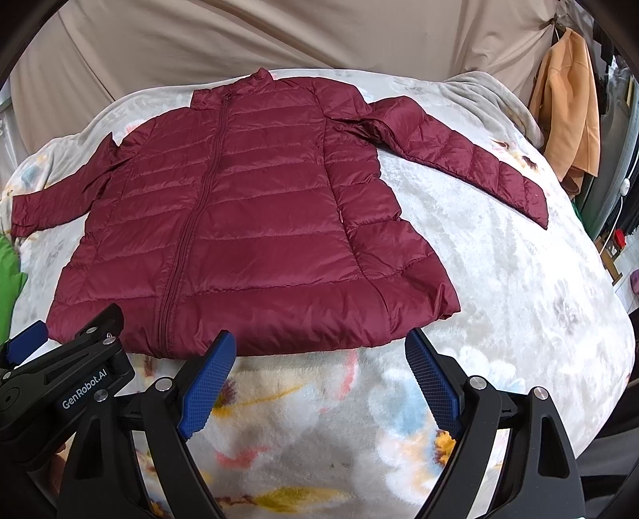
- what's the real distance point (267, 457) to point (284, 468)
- 17mm
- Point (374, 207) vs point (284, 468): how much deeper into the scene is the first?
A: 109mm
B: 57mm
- A: 109mm
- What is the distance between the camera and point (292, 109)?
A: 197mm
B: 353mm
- B: 353mm
